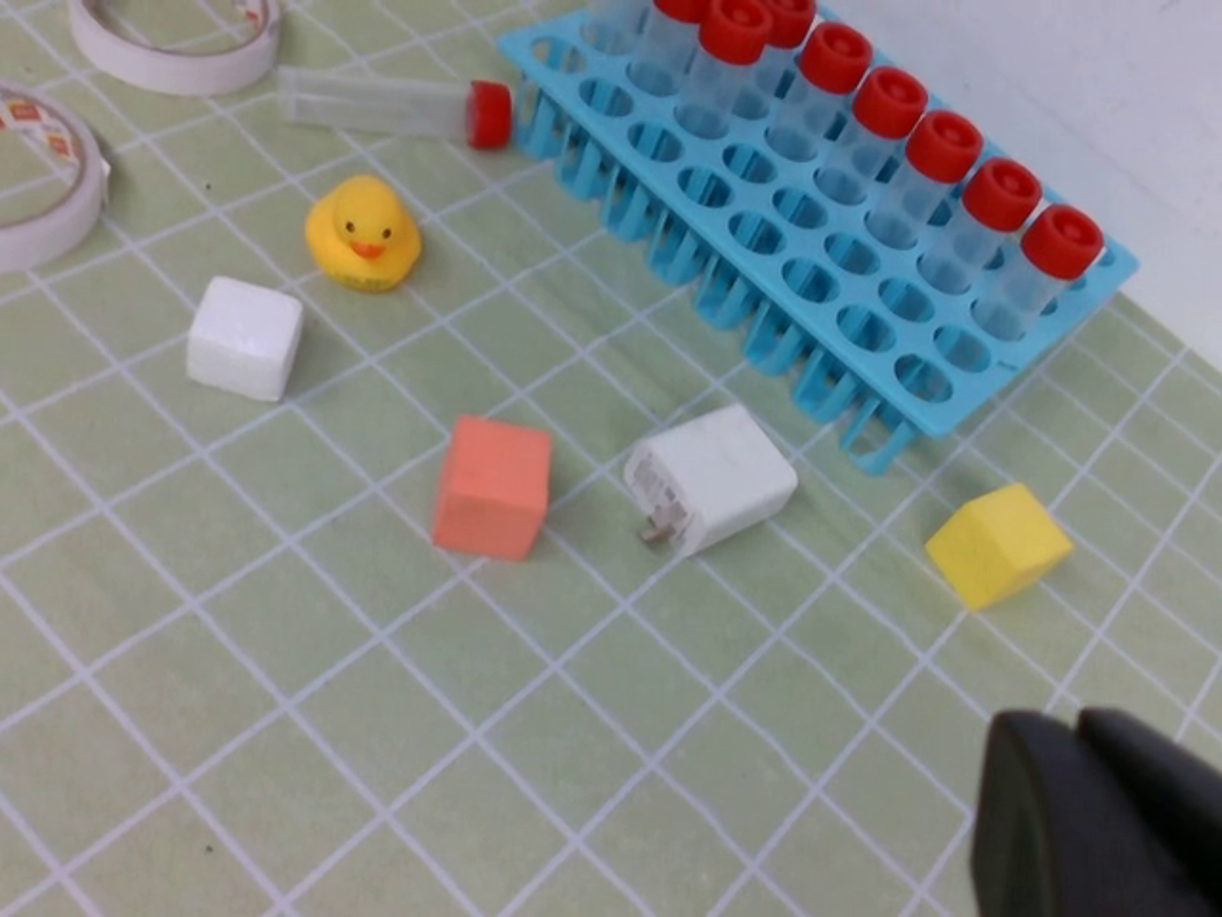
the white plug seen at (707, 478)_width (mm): 61
